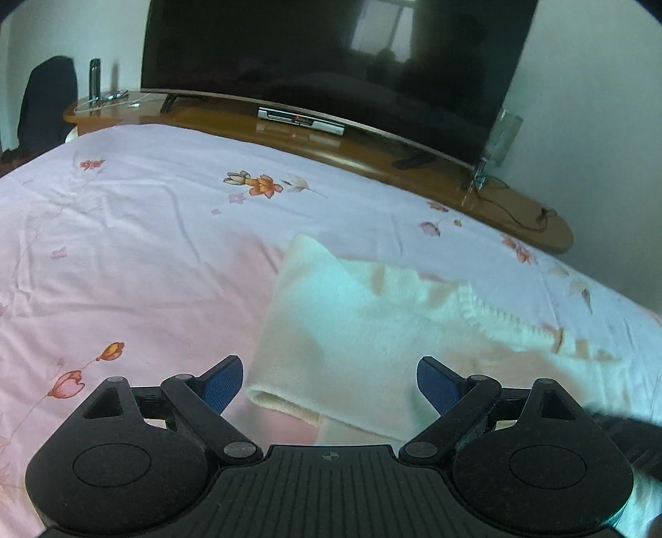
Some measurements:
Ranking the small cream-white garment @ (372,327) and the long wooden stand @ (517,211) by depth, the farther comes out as the long wooden stand.
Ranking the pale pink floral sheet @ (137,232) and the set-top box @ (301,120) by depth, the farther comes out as the set-top box.
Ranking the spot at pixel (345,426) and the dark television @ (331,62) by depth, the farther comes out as the dark television @ (331,62).
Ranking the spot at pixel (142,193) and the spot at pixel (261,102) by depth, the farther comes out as the spot at pixel (261,102).
